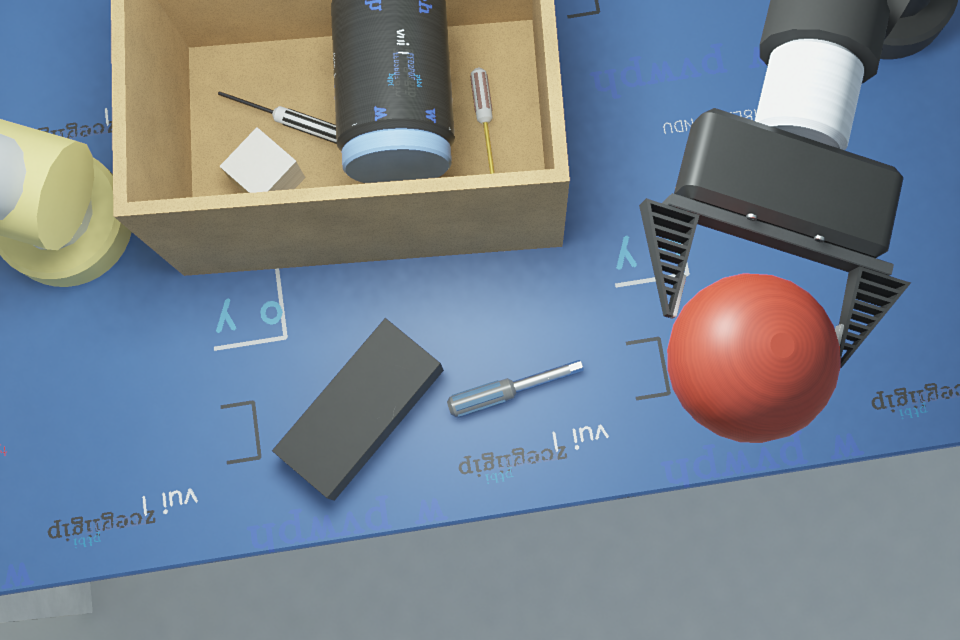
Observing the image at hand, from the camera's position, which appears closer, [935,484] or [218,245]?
[218,245]

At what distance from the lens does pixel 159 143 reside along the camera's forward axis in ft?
2.968

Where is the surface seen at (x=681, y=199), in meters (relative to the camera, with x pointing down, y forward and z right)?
(-0.056, 0.576, 0.094)

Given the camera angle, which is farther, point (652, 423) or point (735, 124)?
point (652, 423)

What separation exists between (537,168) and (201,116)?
0.275 metres

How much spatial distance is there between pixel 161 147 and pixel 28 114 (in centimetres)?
17.4

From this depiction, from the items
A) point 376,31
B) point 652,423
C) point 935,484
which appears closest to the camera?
point 376,31

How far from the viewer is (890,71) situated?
3.250 feet

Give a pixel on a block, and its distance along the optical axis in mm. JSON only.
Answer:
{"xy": [262, 166], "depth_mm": 948}

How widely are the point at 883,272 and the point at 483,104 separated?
463 millimetres

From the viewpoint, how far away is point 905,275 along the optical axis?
0.958 metres

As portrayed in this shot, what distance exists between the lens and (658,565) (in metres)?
1.784

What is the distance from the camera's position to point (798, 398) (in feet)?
1.764

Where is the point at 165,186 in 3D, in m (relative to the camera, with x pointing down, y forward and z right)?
(-0.098, 0.912, -0.232)

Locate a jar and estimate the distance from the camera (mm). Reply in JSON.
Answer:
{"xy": [392, 89], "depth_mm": 845}

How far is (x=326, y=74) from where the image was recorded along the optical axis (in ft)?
3.298

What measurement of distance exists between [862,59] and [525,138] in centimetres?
41.9

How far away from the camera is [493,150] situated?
987mm

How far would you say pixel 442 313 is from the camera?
966mm
